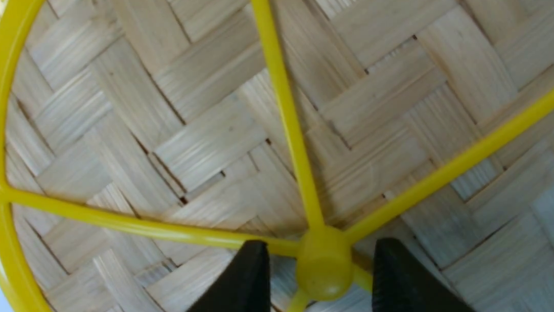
Query: Quick one: depth of the point at (326, 159)? Use a full sentence.
Result: From where the picture was taken, the point at (326, 159) is about 0.121 m away.
Query: Quick one: depth of the point at (455, 268)? Use a full sentence.
Result: From where the picture was taken, the point at (455, 268) is about 0.128 m away.
Query: Quick one: depth of the point at (90, 310)? Use a full sentence.
Result: From where the picture was taken, the point at (90, 310) is about 0.152 m away.
